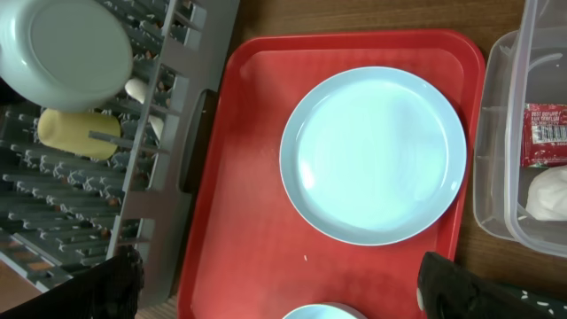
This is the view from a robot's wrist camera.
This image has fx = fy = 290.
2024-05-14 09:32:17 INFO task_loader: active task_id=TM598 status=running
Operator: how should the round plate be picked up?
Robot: Grip it by the rim and keep it level while lifting.
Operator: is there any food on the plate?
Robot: No, the plate is empty.
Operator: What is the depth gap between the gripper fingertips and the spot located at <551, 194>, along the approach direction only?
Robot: 0.113m.
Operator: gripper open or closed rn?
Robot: Open
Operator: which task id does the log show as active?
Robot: TM598
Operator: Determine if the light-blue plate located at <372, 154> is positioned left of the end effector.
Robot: No.
